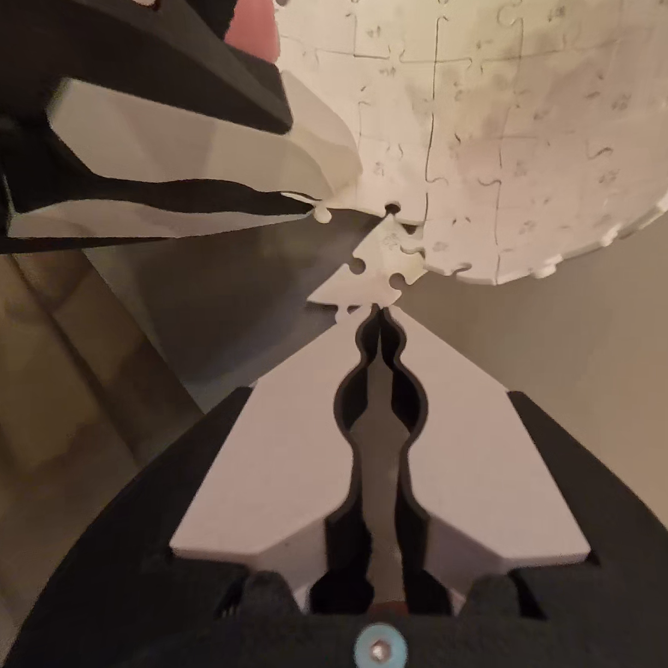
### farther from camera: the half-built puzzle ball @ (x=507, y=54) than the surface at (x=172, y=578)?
yes

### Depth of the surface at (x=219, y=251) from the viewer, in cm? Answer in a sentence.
The distance between the lens and the surface at (x=219, y=251) is 16.2 cm.

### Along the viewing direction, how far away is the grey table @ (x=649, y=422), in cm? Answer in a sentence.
Measured from the camera, the grey table @ (x=649, y=422) is 14.1 cm away.

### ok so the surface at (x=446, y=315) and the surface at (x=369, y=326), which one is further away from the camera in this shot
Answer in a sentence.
Comparing how far the surface at (x=446, y=315) and the surface at (x=369, y=326) are from the camera, the farther is the surface at (x=446, y=315).

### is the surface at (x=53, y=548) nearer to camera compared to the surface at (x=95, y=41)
no

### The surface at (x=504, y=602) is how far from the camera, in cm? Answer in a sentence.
From the lens, the surface at (x=504, y=602) is about 5.4 cm away.

